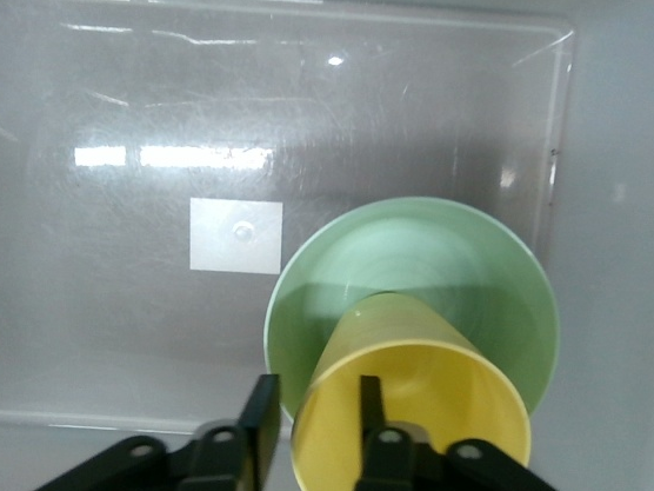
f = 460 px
> Give the pixel coordinates of the small yellow plastic cup.
column 420, row 412
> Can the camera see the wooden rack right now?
Nope
> Give the depth of the spot at column 228, row 285 relative to the camera.
Depth: 9.1 inches.
> Do you have the green bowl in sight?
Yep
